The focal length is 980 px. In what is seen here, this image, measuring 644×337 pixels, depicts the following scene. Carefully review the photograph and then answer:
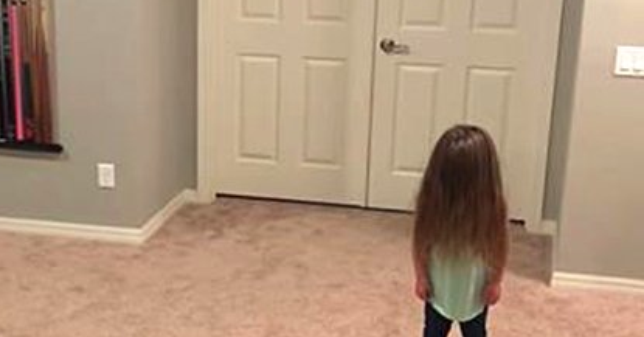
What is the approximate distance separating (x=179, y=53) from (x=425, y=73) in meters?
1.22

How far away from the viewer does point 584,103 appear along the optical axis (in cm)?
391

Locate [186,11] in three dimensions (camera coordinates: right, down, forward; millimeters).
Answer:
(-676, -786, 4885)

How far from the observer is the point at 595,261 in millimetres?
4077

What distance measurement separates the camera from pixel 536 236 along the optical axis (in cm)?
479

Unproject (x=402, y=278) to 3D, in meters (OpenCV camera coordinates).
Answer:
(0.34, 0.46, 4.16)

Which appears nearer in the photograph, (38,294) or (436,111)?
(38,294)

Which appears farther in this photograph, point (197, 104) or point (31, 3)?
point (197, 104)

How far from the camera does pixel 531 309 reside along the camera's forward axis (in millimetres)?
3873

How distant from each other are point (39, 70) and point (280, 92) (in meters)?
1.27

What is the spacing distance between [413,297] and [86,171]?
63.8 inches

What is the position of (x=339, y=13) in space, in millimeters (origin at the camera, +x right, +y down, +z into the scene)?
(84, -772, 4901)

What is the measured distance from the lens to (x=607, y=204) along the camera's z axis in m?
4.01

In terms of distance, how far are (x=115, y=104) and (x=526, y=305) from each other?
197cm

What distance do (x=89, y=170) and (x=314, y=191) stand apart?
1252 mm

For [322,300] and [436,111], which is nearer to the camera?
[322,300]

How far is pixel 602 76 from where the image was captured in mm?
3869

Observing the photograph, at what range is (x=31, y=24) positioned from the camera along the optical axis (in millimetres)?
4292

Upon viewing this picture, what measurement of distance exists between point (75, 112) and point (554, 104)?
2246mm

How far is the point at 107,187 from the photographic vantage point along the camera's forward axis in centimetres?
447

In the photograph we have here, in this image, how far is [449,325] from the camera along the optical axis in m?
3.07
